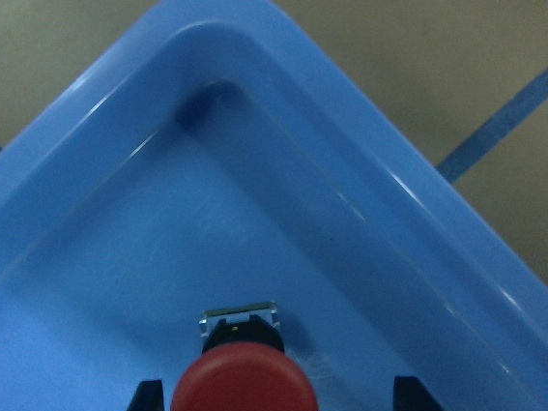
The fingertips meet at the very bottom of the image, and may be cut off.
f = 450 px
<question>The red cap, relative to the gripper: left side or right side?</question>
<answer>left</answer>
